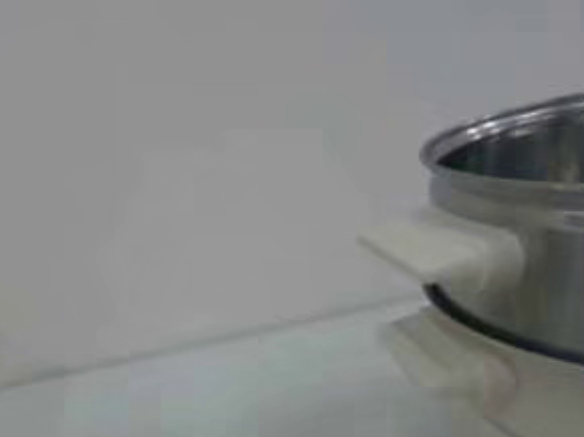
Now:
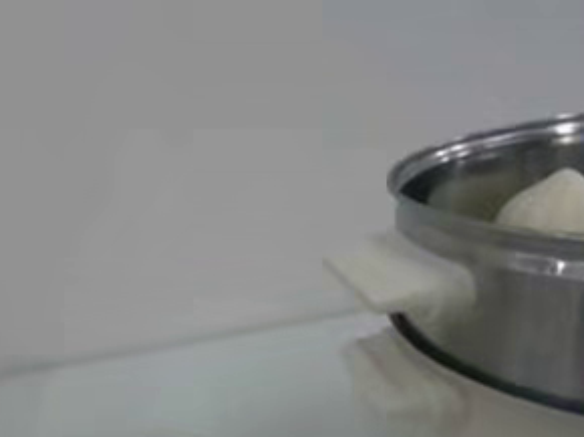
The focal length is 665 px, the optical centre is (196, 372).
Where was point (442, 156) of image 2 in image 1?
[474, 133]
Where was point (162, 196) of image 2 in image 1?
[179, 194]
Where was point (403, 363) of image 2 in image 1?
[445, 339]
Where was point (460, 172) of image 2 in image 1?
[493, 149]
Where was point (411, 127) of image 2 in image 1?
[429, 115]
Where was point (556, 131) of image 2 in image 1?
out of view
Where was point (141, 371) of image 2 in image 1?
[165, 372]
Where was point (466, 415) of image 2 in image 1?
[513, 388]
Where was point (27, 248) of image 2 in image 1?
[45, 252]
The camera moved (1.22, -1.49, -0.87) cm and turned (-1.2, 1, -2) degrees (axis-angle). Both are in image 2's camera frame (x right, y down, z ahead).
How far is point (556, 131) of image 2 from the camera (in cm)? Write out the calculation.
Same point in image 1: out of view, so can't triangulate
Estimated depth ≈ 42.9 cm
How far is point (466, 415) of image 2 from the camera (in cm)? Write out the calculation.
Same point in image 1: (513, 388)
Lens distortion: small
Without the rotation = (513, 388) rotated by (1.2, -1, 2) degrees = (498, 385)
Disparity in x = 498 - 466 = 32 px
Pixels from centre = 498 - 196 = 302 px
Depth = (focal length * move right - pixels from centre * move ahead) / disparity = (665 * 1.22 - 302 * (-0.87)) / 32 = (811.3 - (-262.74)) / 32 = 1074.04 / 32 = 33.6 cm
